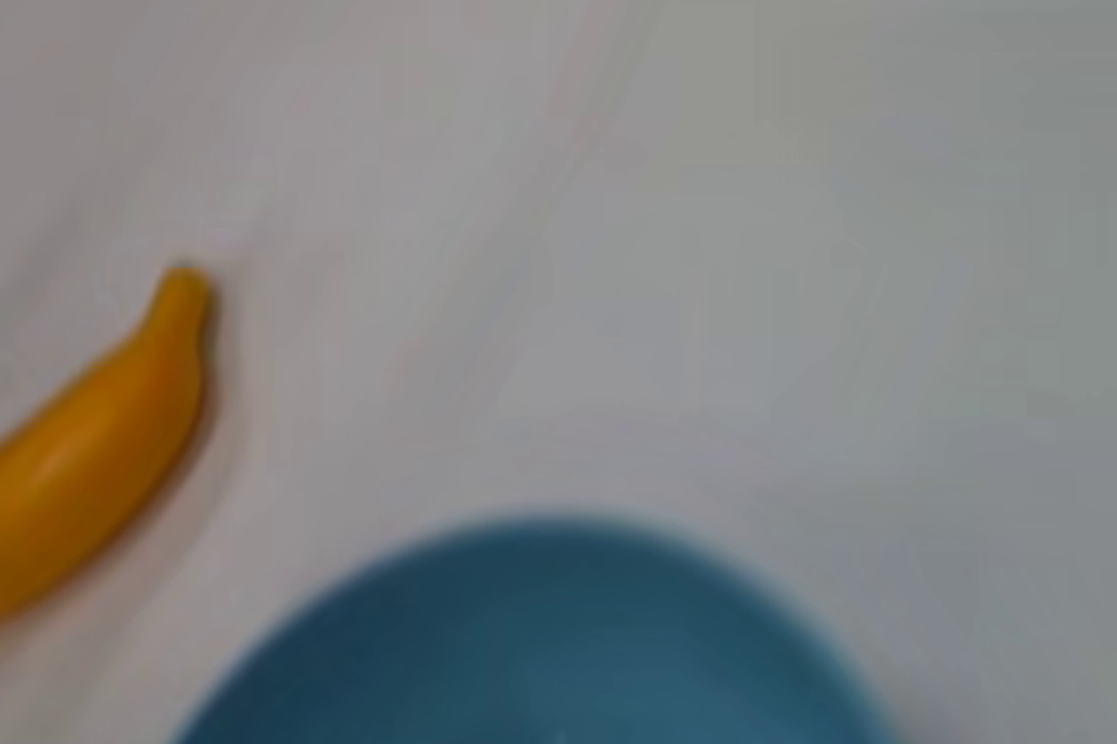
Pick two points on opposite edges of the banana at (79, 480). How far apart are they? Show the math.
True span: about 3.6 cm
Opposite edges: (28, 423), (124, 529)
Span in the image = sqrt((124 - 28)^2 + (529 - 423)^2) = 143 px
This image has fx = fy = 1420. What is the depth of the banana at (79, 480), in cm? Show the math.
Depth = focal length * true span / span in the image = 1420 * 3.6 / 143 = 35.7 cm
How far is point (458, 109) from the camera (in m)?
0.422
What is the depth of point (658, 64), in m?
0.405
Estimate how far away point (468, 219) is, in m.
0.395
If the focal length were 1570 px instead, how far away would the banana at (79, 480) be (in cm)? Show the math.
Depth = focal length * true span / span in the image = 1570 * 3.6 / 143 = 39.5 cm
